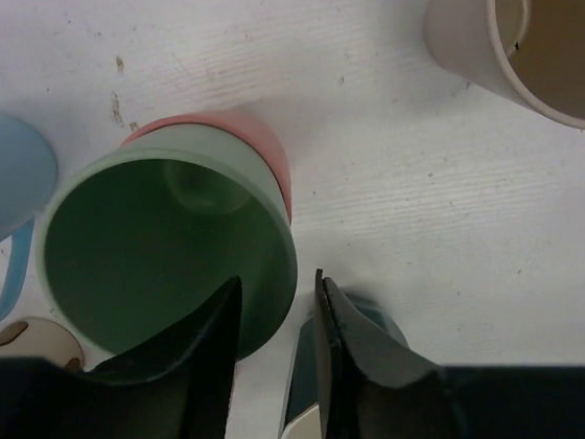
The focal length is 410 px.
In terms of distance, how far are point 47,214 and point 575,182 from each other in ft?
0.959

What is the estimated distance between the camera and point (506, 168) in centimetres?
25.9

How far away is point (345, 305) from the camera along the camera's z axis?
10.4cm

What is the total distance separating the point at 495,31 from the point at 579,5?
110 millimetres

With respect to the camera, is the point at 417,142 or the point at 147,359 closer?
the point at 147,359

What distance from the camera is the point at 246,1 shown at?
233 millimetres

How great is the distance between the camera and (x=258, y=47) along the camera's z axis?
9.52 inches

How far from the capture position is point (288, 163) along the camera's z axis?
0.265 meters

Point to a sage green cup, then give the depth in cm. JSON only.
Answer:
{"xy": [158, 254], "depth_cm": 18.3}

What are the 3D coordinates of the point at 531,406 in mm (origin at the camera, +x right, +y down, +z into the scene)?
(19, 15, 31)

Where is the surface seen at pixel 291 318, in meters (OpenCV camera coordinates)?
(0.000, 0.075, 0.310)

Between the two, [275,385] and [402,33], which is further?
[275,385]

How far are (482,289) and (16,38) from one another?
346mm

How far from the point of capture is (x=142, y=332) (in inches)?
5.77

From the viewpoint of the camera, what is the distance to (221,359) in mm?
107

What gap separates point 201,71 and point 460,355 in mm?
279

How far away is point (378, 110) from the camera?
0.251m

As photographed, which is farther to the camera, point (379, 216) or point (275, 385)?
point (275, 385)

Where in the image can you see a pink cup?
[262, 144]
